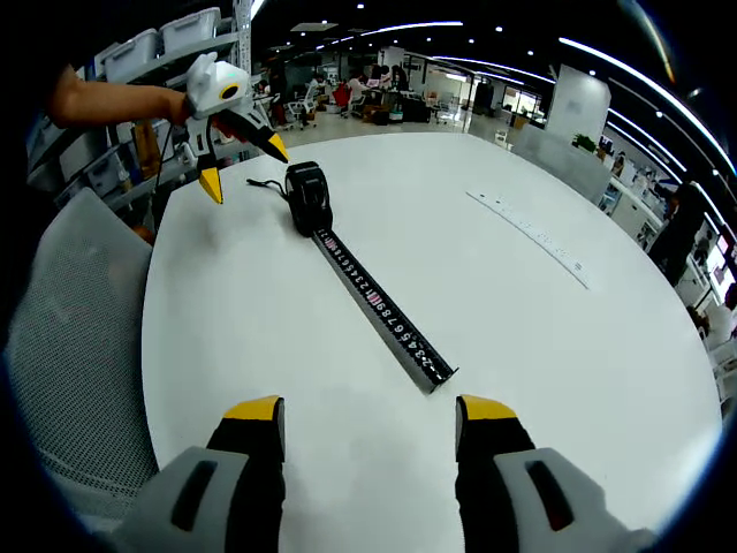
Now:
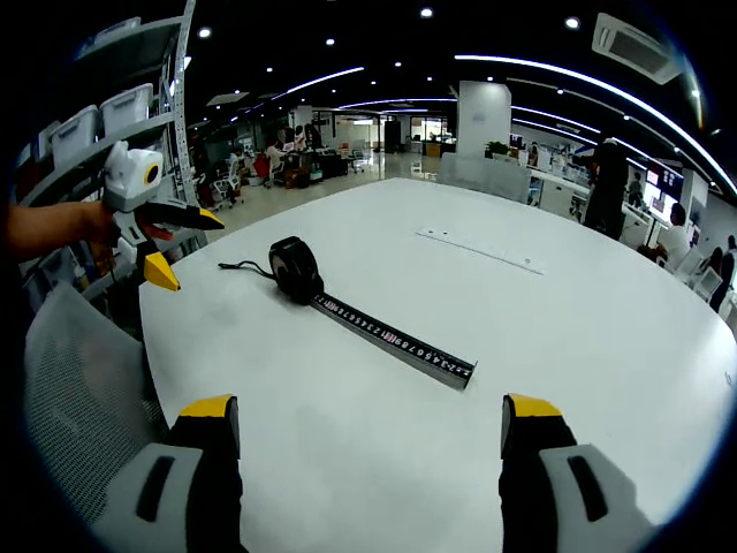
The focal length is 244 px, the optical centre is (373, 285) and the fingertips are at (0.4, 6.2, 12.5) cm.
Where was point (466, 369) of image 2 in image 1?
[442, 372]
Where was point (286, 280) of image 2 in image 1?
[293, 205]
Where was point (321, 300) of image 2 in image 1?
[324, 235]
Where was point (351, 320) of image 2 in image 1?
[343, 266]
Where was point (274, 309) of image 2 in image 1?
[277, 234]
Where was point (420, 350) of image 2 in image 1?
[400, 326]
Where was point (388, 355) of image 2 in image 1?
[366, 319]
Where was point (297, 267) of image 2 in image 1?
[303, 194]
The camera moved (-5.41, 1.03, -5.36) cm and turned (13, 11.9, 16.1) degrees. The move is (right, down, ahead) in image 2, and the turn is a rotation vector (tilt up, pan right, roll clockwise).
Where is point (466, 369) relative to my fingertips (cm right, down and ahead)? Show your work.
In image 1: (442, 372)
Lens distortion: too large to triangulate
Depth by eye ≈ 22.8 cm
Right of the camera ≈ 9.7 cm
Down from the camera ≈ 8.6 cm
Offset = (right, down, depth) - fingertips = (9.7, 8.6, 22.8) - (0.4, 6.2, 12.5) = (9.3, 2.4, 10.3) cm
Would closing now pinch that exact spot? no
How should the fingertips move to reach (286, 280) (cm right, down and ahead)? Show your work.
In image 1: (293, 205)
Lens distortion: small
Corrected for the turn = (293, 205) rotated by (-13, -11.9, -16.1) degrees = (224, 291)
Parallax in x = 224 - 286 = -62 px
Pixels from centre = 224 - 373 = -149 px
Depth = (focal length * move right - pixels from centre * move ahead) / parallax = (244 * (-5.41) - (-149) * (-5.36)) / (-62) = (-1320.04 - 798.64) / (-62) = -2118.68 / (-62) = 34.2 cm
Right of the camera ≈ -12.8 cm
Down from the camera ≈ -0.7 cm
Offset = (right, down, depth) - fingertips = (-12.8, -0.7, 34.2) - (0.4, 6.2, 12.5) = (-13.2, -6.9, 21.7) cm
Would closing now pinch that exact spot? no
